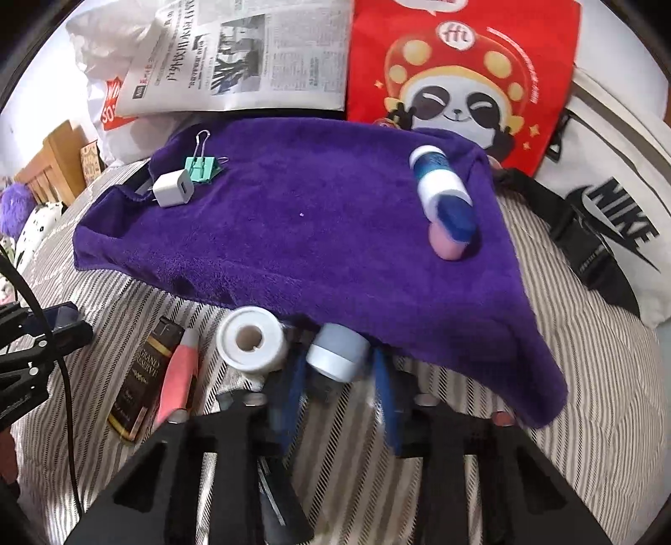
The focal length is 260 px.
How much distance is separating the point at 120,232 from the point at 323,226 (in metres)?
0.192

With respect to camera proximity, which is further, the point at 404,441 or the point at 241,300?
the point at 241,300

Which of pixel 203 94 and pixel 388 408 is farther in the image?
pixel 203 94

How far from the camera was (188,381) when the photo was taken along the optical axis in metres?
0.105

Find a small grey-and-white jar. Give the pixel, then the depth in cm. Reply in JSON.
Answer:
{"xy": [337, 350], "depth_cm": 10.7}

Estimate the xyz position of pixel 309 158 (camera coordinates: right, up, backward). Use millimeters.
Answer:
(-31, 124, -233)

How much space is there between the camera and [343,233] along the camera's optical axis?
0.173 meters

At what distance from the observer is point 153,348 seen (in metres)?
0.112

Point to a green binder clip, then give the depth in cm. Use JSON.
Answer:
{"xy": [203, 168], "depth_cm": 20.6}

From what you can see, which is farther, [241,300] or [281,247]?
[281,247]

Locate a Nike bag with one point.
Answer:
[616,222]

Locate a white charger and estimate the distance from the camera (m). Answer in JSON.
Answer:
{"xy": [172, 190], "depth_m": 0.176}

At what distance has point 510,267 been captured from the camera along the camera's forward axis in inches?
4.79

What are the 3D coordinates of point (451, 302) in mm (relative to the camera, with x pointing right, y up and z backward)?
(65, -10, -141)

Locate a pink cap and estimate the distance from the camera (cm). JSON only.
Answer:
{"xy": [447, 244], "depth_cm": 14.9}

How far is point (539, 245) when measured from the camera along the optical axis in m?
0.189

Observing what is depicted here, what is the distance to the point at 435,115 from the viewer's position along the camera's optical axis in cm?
20.6

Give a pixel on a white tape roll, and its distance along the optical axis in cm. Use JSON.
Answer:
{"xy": [251, 340], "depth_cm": 10.4}

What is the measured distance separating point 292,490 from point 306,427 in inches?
1.25

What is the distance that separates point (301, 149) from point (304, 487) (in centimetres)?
27.7

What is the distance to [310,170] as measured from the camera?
0.219 m

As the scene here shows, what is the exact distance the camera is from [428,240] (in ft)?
0.564

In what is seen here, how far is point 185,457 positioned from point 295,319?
76 millimetres
